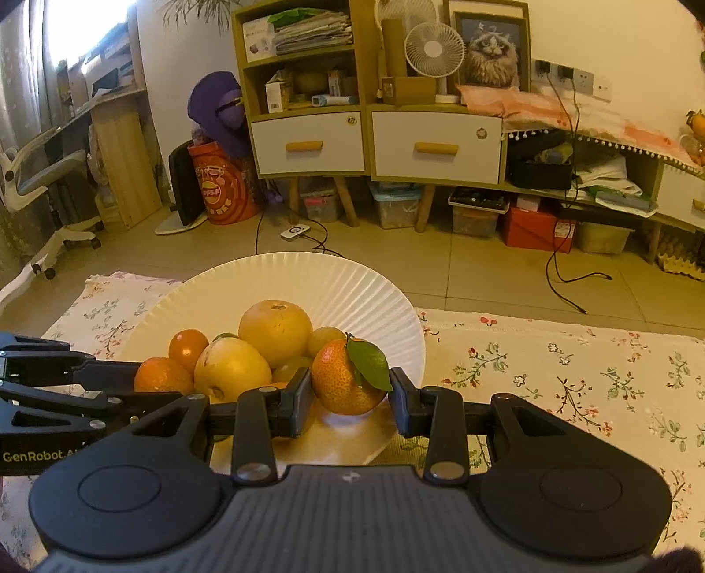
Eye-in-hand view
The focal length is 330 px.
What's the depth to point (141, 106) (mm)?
1251 millimetres.
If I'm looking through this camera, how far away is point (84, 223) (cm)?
138.8 centimetres.
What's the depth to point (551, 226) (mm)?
843 millimetres.
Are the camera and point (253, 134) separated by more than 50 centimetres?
Yep.
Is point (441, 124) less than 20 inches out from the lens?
Nope.
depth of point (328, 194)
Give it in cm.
106.3 centimetres.
